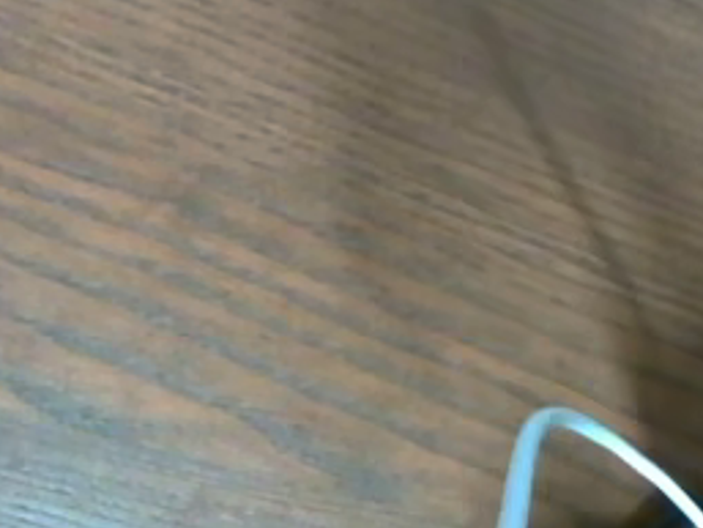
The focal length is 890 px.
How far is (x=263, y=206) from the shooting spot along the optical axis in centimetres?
27.8

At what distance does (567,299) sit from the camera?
28.7cm

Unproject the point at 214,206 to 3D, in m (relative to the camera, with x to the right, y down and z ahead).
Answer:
(-0.040, -0.017, 0.276)

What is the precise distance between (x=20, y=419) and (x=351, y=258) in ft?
0.345

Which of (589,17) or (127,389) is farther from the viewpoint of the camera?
(589,17)

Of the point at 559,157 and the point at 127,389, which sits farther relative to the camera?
the point at 559,157

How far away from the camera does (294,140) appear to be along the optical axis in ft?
0.922

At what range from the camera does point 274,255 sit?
10.89 inches

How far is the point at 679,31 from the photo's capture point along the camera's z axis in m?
0.303

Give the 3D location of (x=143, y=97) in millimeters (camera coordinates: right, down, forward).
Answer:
(-60, -49, 277)

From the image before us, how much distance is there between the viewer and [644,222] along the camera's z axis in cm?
29.4

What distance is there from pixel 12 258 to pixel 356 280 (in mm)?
99

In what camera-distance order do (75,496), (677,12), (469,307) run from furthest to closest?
1. (677,12)
2. (469,307)
3. (75,496)

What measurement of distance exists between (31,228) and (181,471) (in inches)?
3.24

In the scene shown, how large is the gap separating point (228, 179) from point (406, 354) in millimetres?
76

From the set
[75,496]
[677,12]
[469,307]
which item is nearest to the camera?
[75,496]

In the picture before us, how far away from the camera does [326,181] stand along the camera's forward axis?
11.07 inches

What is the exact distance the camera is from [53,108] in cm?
27.3

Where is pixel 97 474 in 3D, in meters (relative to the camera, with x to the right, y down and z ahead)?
(-0.072, 0.061, 0.264)

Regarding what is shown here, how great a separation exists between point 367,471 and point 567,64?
0.491ft

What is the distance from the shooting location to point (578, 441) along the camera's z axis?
28.3cm

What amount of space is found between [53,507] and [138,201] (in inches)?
3.58
